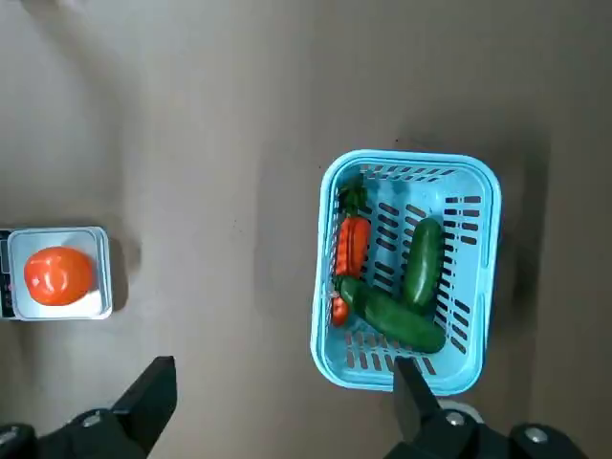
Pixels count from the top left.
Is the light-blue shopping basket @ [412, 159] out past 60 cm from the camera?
No
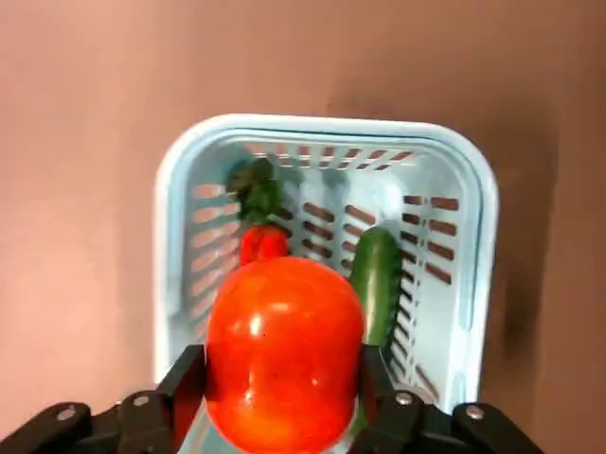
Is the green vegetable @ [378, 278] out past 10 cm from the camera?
Yes
